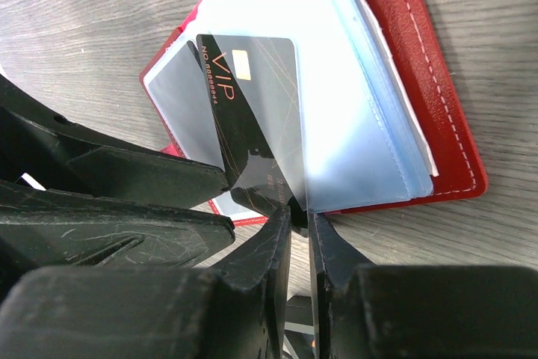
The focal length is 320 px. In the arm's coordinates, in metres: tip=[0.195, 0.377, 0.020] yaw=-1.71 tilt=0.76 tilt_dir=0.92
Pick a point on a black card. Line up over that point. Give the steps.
Black card: at (247, 63)
Where the gripper would land: (299, 217)
Gap right in the picture ≈ -0.021 m
Gap up in the picture ≈ 0.066 m
Picture right, in the arm's axes = (cos(yaw), sin(yaw)) = (cos(-1.71), sin(-1.71)) = (-0.139, -0.990)
Picture up, in the arm's axes = (-sin(yaw), cos(yaw)) = (0.990, -0.139)
Move = gap right * picture right + gap up * picture up = -0.021 * (-0.139, -0.990) + 0.066 * (0.990, -0.139) = (0.068, 0.012) m
Goal = tip + move = (0.195, 0.377) + (0.068, 0.012) = (0.263, 0.389) m
Length of the move = sqrt(0.068^2 + 0.012^2) = 0.069 m
Lined up before the move (within 0.02 m)? 0.069 >= 0.02, so no
